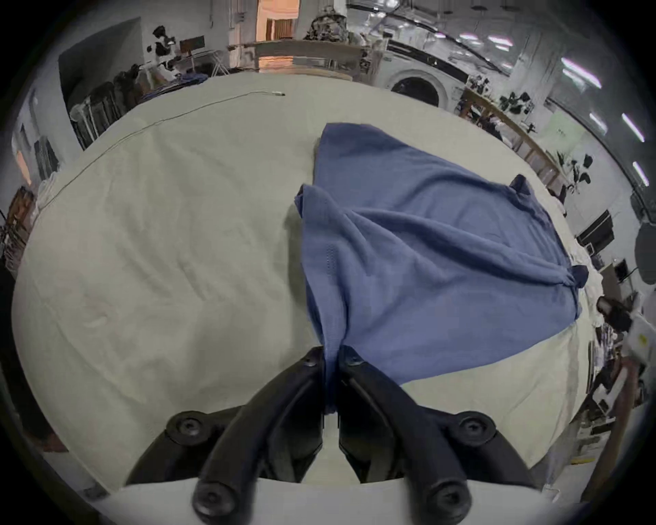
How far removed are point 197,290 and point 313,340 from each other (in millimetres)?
97

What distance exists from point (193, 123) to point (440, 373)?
507 millimetres

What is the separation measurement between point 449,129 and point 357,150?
45.8 cm

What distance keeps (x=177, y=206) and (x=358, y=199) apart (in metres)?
0.192

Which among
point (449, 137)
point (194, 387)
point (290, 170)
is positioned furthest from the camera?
point (449, 137)

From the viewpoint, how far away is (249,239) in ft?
0.511

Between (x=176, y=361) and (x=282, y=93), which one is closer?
(x=176, y=361)

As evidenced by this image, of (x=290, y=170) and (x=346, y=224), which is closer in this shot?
(x=346, y=224)

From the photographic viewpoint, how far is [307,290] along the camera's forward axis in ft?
0.473

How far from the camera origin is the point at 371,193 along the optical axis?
7.86 inches

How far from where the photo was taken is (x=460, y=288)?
18.4cm

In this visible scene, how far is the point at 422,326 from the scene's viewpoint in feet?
0.528

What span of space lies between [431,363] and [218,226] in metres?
0.231

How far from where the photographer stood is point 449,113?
589 millimetres

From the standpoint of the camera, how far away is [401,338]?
15.3 centimetres

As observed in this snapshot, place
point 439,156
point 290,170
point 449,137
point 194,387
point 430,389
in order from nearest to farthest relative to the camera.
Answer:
point 194,387, point 430,389, point 290,170, point 439,156, point 449,137

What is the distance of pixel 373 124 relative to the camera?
30.1 centimetres

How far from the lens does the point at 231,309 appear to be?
0.129 meters

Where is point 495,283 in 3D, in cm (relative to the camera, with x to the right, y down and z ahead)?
(21.9, 2.7, 19.2)

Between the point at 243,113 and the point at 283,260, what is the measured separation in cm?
31.5

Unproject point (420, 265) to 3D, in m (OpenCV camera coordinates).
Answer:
(0.088, 0.003, 0.172)

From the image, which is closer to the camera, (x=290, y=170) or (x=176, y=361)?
(x=176, y=361)

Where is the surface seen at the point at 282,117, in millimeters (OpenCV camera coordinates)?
(-78, -249, 266)
